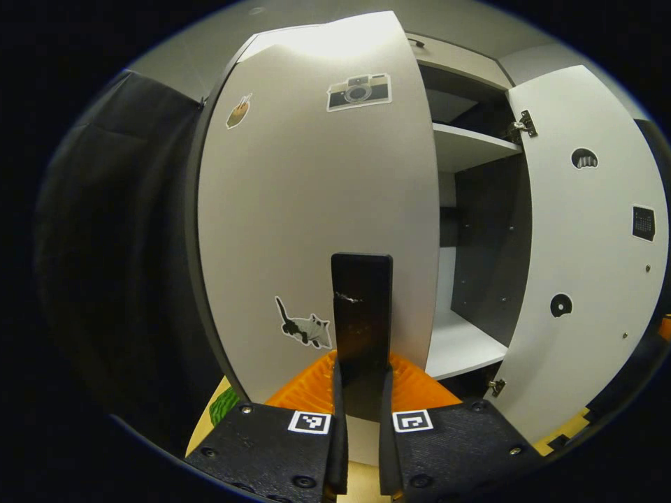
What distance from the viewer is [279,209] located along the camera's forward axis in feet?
0.49

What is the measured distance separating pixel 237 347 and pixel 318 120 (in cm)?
22.5

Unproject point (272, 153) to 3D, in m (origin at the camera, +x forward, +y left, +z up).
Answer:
(0.148, 0.048, 0.083)

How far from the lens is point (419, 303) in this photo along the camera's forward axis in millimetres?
130

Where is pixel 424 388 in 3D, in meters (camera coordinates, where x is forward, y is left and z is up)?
(0.085, -0.042, -0.077)

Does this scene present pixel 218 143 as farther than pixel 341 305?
Yes

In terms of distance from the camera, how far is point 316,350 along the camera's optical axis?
15.2cm

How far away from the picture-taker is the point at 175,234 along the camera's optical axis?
1.921 feet

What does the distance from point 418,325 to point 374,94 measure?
19.1 centimetres

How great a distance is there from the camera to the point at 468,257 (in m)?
0.43

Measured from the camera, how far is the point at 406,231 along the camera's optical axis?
0.428 ft

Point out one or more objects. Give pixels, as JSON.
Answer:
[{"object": "shelves", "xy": [472, 143]}]

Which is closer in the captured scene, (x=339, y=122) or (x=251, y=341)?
(x=339, y=122)

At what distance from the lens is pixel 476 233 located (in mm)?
387

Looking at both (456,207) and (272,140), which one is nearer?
(272,140)

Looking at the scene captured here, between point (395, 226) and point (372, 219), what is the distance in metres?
0.01

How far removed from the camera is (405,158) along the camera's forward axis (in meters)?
0.13

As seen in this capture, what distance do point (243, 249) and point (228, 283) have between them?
3.8cm
